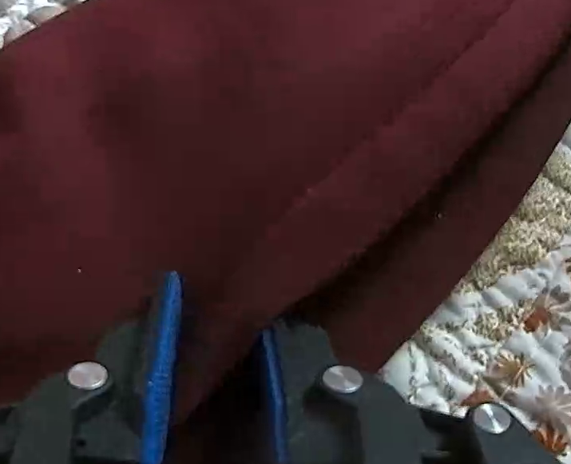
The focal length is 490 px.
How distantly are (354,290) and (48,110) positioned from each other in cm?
10.6

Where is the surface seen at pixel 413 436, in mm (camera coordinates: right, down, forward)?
(21, 32, 71)

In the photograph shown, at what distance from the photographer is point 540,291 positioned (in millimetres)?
120

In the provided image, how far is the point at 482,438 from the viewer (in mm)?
71

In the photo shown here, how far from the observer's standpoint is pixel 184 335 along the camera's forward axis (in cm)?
11.3

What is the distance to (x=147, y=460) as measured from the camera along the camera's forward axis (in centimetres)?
6.7

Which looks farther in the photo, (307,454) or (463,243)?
(463,243)

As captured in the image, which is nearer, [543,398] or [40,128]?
[543,398]

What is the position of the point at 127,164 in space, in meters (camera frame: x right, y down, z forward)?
(-0.044, -0.018, 0.130)

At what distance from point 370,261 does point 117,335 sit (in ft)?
0.212

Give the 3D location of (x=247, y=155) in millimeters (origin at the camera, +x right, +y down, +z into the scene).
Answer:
(-10, -20, 130)

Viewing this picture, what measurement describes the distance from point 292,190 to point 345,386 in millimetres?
59

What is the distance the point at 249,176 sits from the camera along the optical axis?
0.128 m

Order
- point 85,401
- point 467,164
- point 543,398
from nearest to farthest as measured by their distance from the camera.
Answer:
1. point 85,401
2. point 543,398
3. point 467,164

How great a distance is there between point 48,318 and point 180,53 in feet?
0.288

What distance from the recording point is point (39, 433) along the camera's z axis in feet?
0.201

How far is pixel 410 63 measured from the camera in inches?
5.38

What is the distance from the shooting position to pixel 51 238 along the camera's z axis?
0.123 meters

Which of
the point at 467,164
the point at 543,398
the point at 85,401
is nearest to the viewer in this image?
the point at 85,401

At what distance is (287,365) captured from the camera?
9.0 centimetres

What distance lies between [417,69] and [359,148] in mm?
32

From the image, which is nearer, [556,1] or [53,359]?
[53,359]
